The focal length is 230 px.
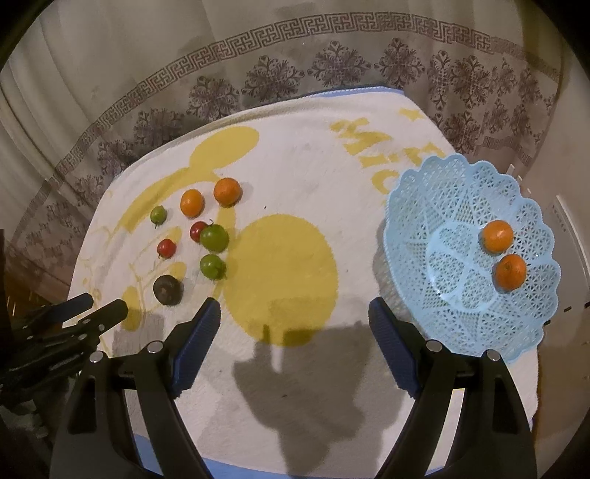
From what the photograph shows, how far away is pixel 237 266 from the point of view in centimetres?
26.1

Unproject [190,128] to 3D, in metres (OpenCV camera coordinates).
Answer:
(-0.262, -0.292, 0.491)

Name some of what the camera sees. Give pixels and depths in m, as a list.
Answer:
- white towel (295, 165): 0.311 m
- patterned curtain (295, 55): 0.365 m
- blue lattice basket (442, 206): 0.211 m
- dark brown fruit (168, 289): 0.237 m

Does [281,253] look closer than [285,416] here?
No

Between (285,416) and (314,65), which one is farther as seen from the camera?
(314,65)

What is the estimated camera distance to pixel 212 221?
305 millimetres

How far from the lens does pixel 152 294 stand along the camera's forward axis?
271 millimetres

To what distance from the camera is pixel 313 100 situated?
36.5 cm

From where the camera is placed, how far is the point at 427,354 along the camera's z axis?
0.066m

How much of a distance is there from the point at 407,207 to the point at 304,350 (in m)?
0.169

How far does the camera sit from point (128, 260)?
31.1 cm

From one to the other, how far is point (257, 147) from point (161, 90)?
30.4 centimetres

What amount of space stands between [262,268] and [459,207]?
240 mm

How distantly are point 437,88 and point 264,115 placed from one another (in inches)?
14.86

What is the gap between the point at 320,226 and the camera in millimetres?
255

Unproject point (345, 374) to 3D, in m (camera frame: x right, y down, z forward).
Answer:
(0.048, 0.120, 0.176)

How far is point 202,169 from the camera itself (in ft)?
1.202

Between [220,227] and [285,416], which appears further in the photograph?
[220,227]
